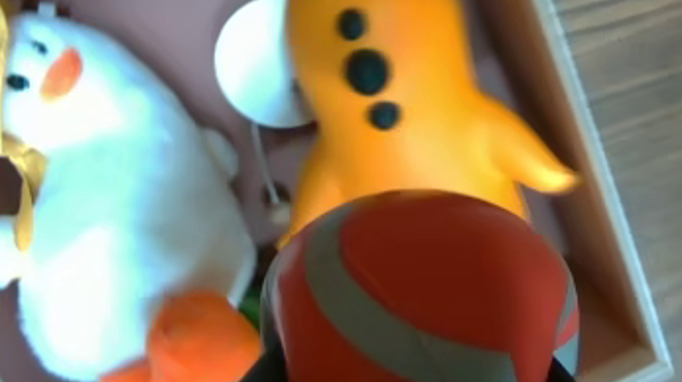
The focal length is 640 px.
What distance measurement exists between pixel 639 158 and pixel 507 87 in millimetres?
69

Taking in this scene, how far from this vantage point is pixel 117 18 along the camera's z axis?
0.828ft

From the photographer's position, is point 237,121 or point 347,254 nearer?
point 347,254

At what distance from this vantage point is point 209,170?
0.754ft

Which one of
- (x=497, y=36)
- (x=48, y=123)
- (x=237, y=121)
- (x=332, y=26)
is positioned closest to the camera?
(x=332, y=26)

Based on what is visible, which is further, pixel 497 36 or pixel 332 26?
pixel 497 36

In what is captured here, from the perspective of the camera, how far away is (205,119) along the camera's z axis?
10.36 inches

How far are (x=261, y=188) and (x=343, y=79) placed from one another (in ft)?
0.298

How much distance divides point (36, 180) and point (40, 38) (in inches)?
1.82

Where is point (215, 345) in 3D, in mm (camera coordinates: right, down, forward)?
(-37, 47, 204)

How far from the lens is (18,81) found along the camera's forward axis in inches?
8.52

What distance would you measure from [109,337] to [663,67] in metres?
0.232

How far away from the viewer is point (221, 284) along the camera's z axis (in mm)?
220

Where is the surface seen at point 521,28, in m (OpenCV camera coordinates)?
(0.056, -0.050, 0.191)

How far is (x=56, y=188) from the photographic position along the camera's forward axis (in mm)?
215

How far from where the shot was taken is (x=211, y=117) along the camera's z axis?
0.263 metres

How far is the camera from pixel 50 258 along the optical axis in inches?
8.30

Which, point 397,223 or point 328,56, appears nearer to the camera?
point 397,223

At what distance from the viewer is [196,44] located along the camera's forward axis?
254 mm

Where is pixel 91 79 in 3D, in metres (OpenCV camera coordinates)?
(-0.081, -0.037, 0.219)

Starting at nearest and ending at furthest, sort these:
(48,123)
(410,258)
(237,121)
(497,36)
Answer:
(410,258)
(48,123)
(497,36)
(237,121)

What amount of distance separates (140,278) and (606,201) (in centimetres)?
14.2

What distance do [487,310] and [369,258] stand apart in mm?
18
